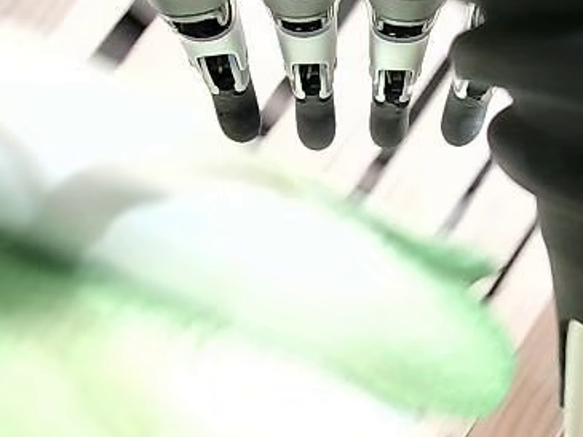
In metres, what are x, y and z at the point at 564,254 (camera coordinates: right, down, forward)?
(0.035, 0.005, 0.061)

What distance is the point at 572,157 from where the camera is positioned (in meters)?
0.05

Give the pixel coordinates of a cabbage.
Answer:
(202,302)

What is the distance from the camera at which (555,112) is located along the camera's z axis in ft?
0.18

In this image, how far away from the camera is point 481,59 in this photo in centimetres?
6.1

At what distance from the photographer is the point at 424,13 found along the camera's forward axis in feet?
0.41

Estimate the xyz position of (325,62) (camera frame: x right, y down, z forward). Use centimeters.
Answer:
(1.0, -4.6, 15.3)

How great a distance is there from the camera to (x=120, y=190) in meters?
0.21

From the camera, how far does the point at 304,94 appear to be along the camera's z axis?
0.16 metres

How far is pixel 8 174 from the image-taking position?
0.665 ft

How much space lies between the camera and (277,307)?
0.24 metres

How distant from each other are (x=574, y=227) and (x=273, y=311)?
0.625 feet

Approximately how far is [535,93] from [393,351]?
229 mm

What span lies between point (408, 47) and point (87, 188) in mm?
134
